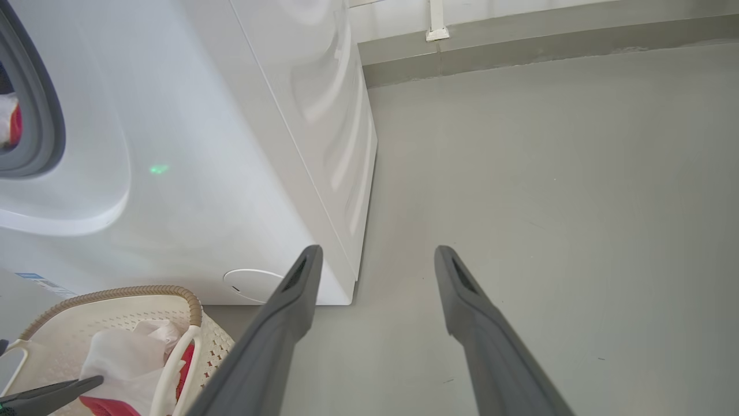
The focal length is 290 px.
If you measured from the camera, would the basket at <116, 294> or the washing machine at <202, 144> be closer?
washing machine
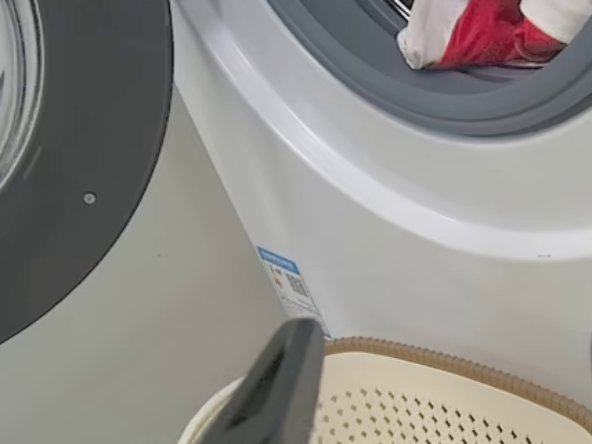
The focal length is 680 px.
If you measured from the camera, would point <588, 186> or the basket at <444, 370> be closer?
point <588, 186>
